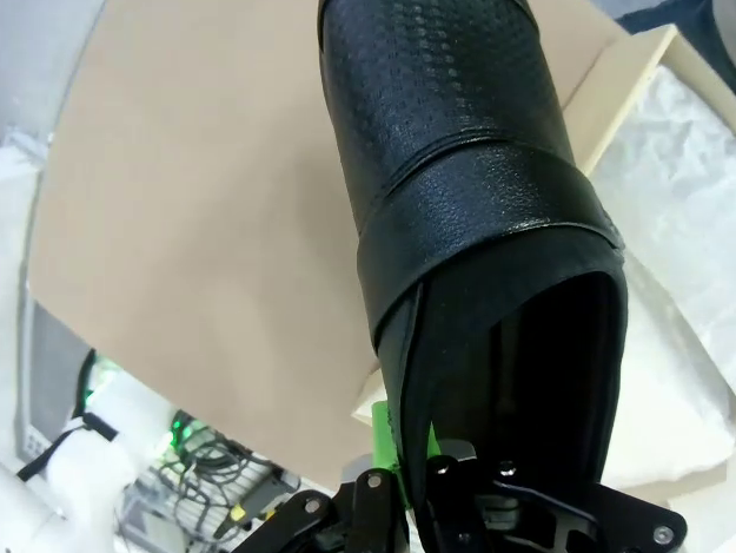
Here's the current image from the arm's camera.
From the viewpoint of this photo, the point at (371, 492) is 9.8cm away.
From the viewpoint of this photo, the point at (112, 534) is 45.2cm away.
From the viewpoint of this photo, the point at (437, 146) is 9.7cm away.
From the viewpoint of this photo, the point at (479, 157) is 9.4cm away.
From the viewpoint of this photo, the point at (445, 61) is 10.1cm away.
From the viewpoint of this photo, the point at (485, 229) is 8.6cm away.
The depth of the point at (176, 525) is 69.9cm.
